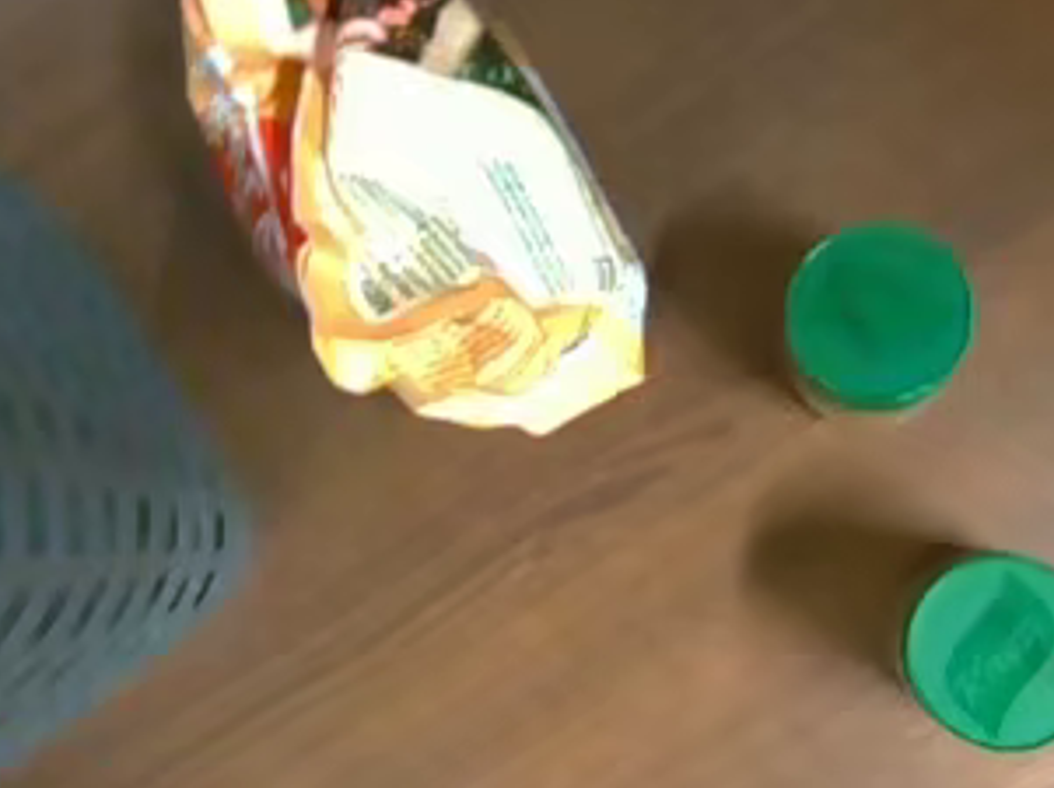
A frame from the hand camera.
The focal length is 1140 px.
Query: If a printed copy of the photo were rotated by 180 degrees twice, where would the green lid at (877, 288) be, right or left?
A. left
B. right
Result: B
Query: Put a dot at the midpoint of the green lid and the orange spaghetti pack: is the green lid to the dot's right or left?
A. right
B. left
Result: A
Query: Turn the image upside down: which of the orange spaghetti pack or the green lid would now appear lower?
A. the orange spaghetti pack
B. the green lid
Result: A
